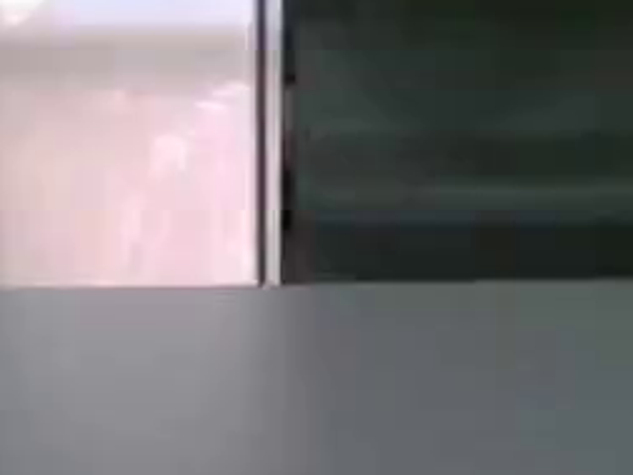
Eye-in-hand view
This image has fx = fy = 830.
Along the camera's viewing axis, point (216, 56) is 163.0 centimetres out.
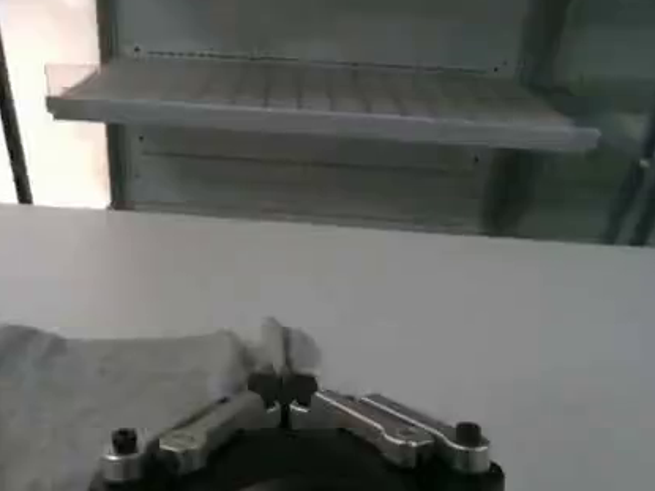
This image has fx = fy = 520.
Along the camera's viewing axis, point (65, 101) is 82.8 centimetres out.
